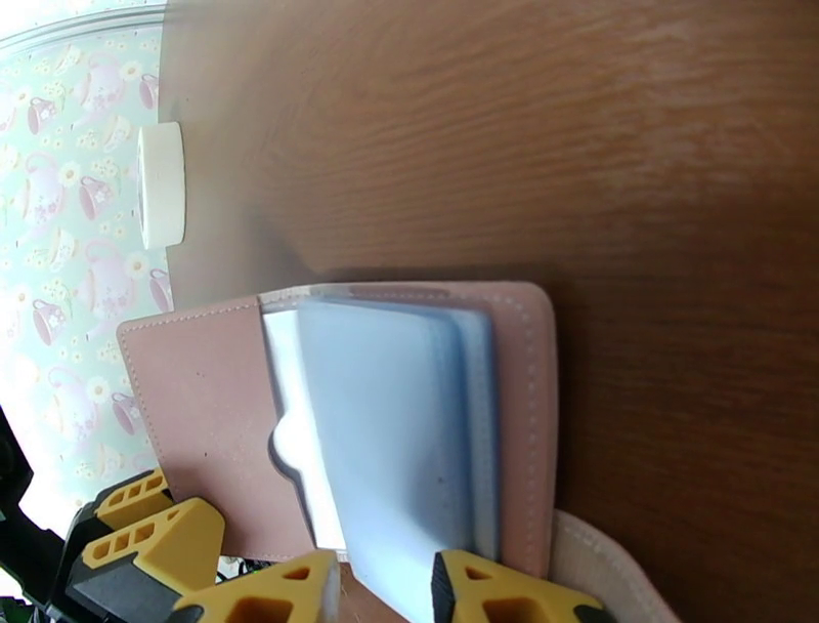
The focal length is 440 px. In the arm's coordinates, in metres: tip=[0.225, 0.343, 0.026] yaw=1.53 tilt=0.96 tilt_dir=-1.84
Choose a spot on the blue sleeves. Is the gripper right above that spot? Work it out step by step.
Blue sleeves: at (399, 440)
Spot straight below the gripper: (425, 547)
Error right in the picture ≈ -0.007 m
Error up in the picture ≈ 0.028 m
Picture right, in the arm's axes = (cos(yaw), sin(yaw)) = (cos(1.53), sin(1.53)) = (0.041, 0.999)
Picture up, in the arm's axes = (-sin(yaw), cos(yaw)) = (-0.999, 0.041)
Move = error right * picture right + error up * picture up = -0.007 * (0.041, 0.999) + 0.028 * (-0.999, 0.041) = (-0.028, -0.006) m
New position = tip + move = (0.225, 0.343) + (-0.028, -0.006) = (0.197, 0.337) m
Distance to move = sqrt((-0.028)^2 + (-0.006)^2) = 0.029 m
Lined up (within 0.02 m)? 0.029 >= 0.02, so no
